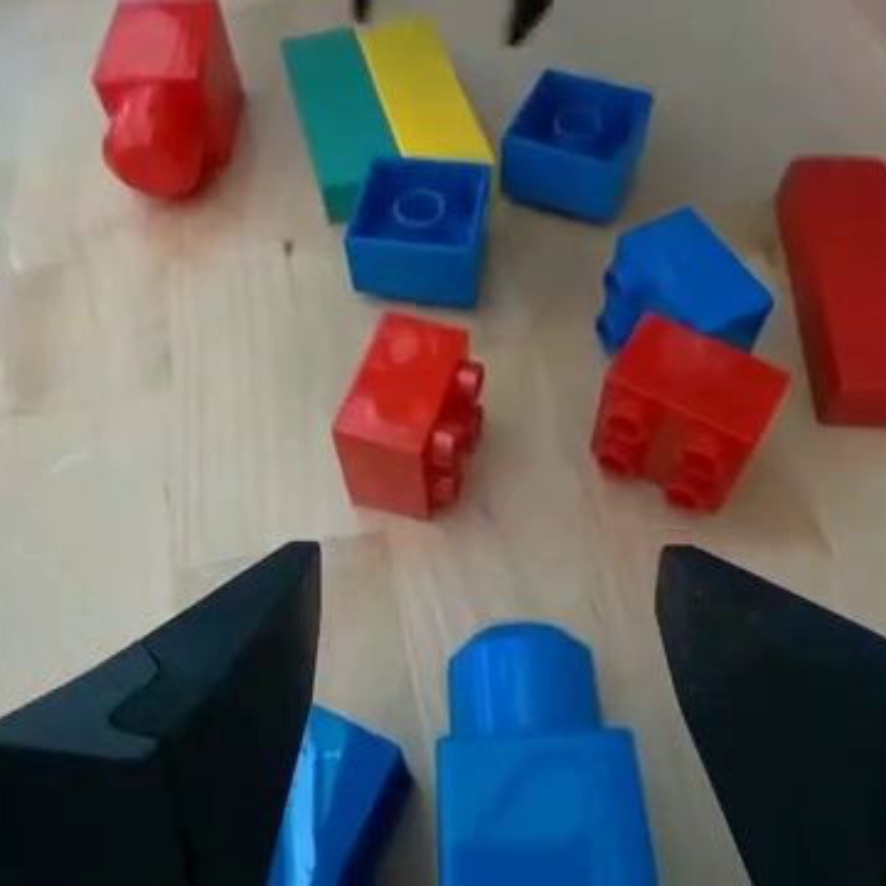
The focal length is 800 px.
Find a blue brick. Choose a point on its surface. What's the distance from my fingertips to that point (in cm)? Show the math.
Where the fingertips would meet: pixel (496, 590), depth ≈ 11.0 cm
Blue brick: pixel (532, 754), depth ≈ 12.3 cm
Forward = object depth − fingertip depth = 12.3 − 11.0 = 1.3 cm
Right of the fingertips ≈ 0.7 cm
Down from the fingertips ≈ 2.8 cm
Distance = √(forward² + right² + down²) = √(1.3² + 0.7² + 2.8²) = 3.2 cm
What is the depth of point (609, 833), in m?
0.117
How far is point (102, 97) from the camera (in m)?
0.223
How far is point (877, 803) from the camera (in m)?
0.064
